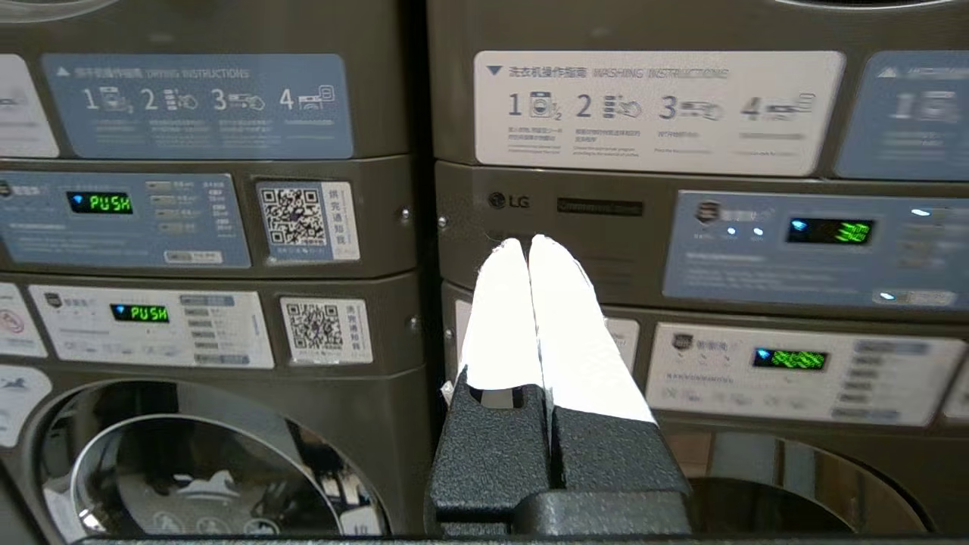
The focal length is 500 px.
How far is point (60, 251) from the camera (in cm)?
54.4
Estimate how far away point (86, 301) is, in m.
0.572
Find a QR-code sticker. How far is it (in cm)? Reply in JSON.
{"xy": [328, 326], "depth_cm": 57.6}
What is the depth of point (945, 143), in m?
0.392
